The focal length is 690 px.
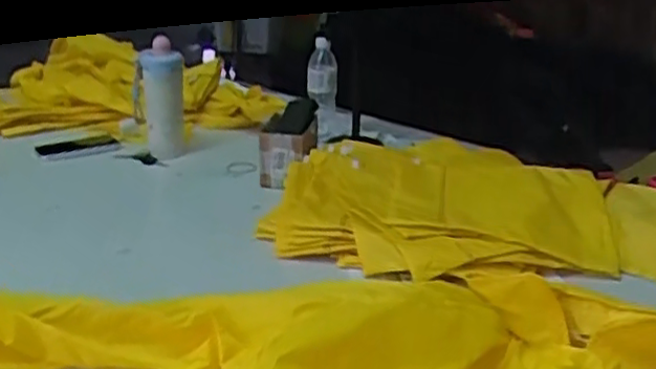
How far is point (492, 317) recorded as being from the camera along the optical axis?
774 mm

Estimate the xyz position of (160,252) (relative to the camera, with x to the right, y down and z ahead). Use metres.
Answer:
(-0.313, 0.126, 1.298)

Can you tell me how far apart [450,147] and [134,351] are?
78.4 cm

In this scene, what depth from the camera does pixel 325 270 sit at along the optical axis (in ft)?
3.30

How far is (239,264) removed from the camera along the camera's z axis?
123.7 cm

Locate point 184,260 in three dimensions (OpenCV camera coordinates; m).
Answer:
(-0.265, 0.141, 1.284)

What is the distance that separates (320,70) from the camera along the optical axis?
1.50 m

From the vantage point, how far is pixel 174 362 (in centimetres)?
72.0

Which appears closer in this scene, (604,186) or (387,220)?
(387,220)

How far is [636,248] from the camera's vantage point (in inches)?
41.43

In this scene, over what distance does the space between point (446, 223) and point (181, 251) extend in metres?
0.54

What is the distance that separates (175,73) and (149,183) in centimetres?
22.2

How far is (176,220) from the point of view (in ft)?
4.30

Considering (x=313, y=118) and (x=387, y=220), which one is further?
(x=313, y=118)

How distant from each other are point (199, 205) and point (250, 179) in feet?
0.36

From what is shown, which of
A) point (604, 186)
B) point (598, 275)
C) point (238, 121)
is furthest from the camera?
point (238, 121)

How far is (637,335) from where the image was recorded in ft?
2.37

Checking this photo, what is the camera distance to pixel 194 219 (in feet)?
4.23

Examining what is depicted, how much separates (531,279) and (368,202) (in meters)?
0.39

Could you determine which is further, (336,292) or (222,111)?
(222,111)

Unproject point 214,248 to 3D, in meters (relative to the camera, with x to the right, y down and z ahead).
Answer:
(-0.207, 0.117, 1.265)

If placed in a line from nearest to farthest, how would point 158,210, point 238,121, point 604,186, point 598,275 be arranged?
point 598,275 → point 604,186 → point 158,210 → point 238,121

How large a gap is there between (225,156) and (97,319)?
2.347ft
